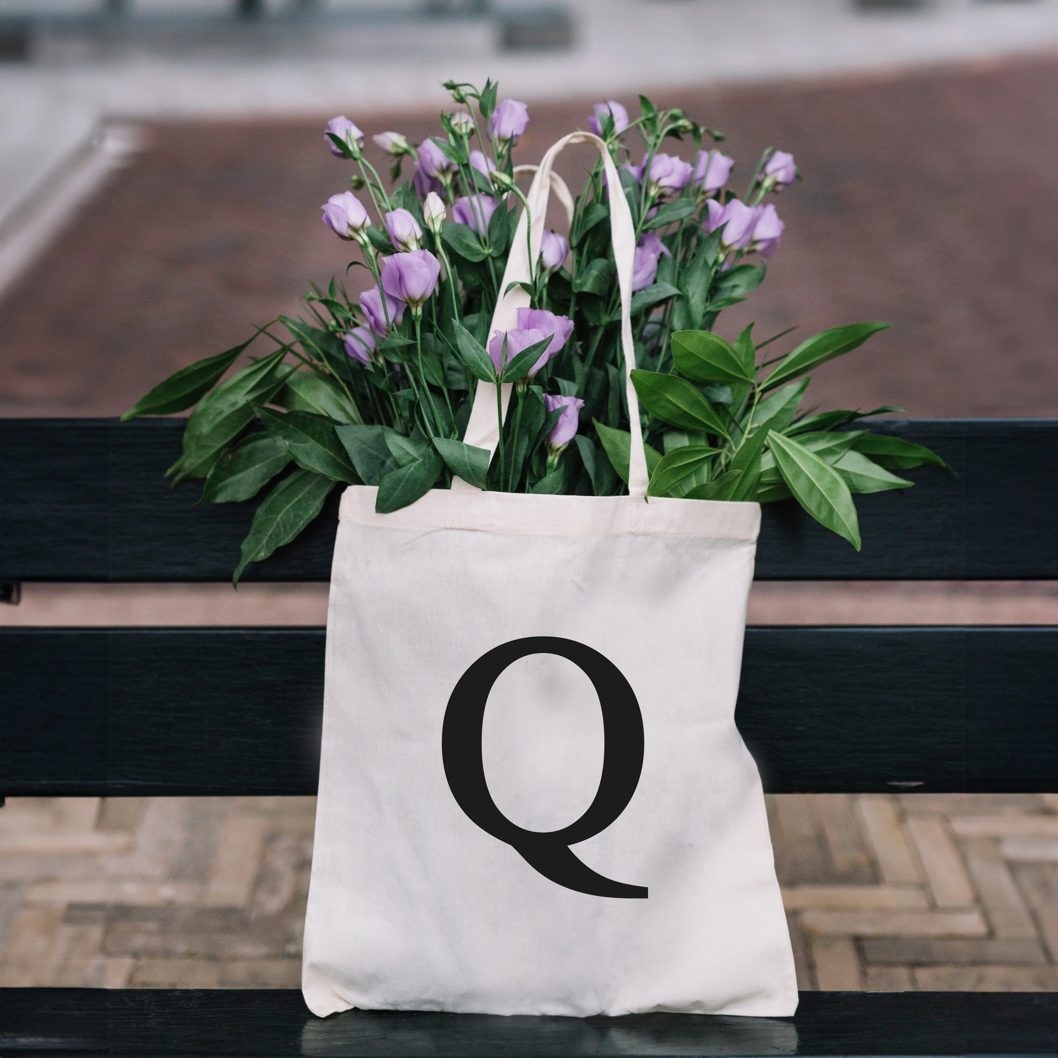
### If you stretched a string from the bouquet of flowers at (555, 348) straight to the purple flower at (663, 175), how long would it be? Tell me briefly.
About 181 millimetres apart.

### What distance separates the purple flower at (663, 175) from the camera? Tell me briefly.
It's about 1187 millimetres away.

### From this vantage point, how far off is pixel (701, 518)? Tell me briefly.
Roughly 1138 millimetres from the viewpoint.

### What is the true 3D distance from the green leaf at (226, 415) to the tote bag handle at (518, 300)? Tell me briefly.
~259 millimetres

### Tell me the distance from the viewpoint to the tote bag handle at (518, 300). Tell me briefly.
1156 millimetres.

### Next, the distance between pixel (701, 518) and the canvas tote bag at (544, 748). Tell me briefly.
Approximately 211 millimetres.

